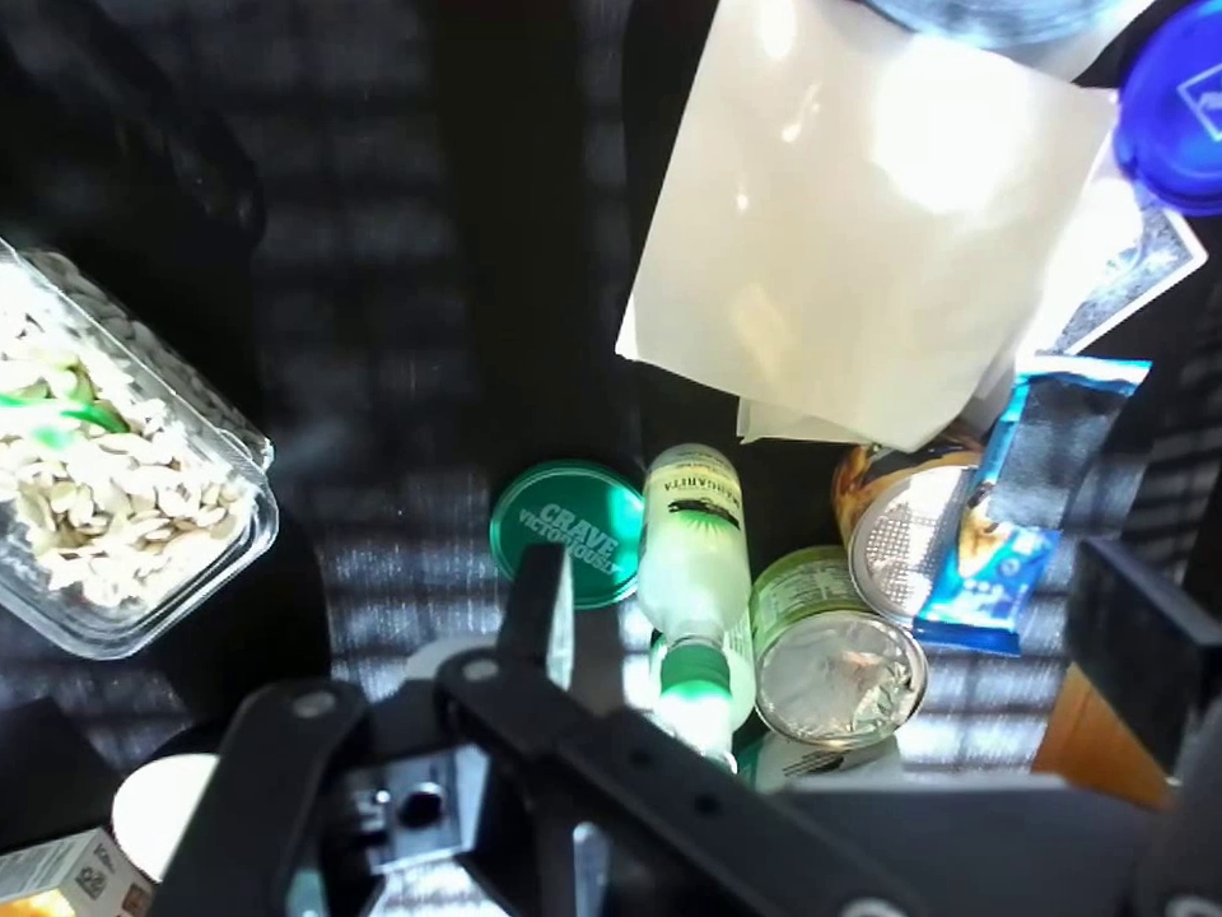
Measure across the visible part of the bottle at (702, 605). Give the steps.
Actual span ≈ 4.2 cm
Endpoints: (641, 604), (747, 607)
Span in pixels = √((747 − 641)² + (607 − 604)²) = 106 px
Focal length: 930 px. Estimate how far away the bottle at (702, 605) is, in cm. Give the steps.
Distance from the camera = focal length × actual span ÷ span in pixels = 930 × 4.2 ÷ 106 = 36.8 cm
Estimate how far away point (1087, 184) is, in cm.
39.3
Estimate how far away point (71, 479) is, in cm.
43.3
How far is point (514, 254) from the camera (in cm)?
43.7
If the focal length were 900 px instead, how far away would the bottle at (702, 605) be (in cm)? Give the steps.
Distance from the camera = focal length × actual span ÷ span in pixels = 900 × 4.2 ÷ 106 = 35.7 cm
